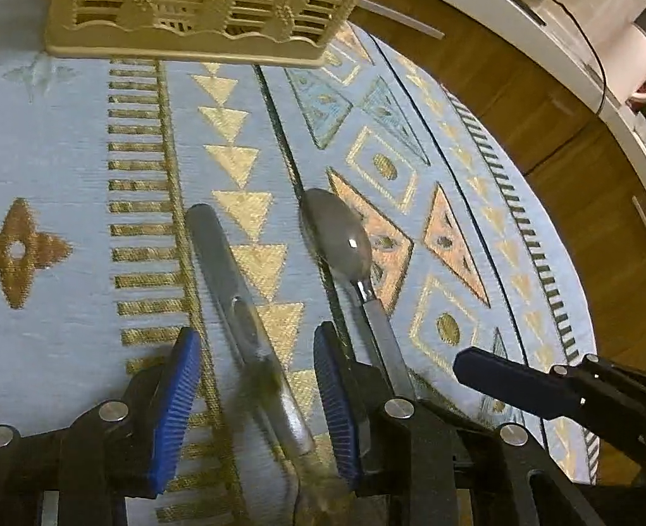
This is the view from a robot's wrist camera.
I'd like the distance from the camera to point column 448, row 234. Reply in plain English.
Point column 448, row 234 is at a depth of 23.0 cm.

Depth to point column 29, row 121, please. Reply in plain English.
The camera sees point column 29, row 121 at a depth of 13.0 cm.

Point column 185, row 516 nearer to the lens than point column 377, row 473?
no

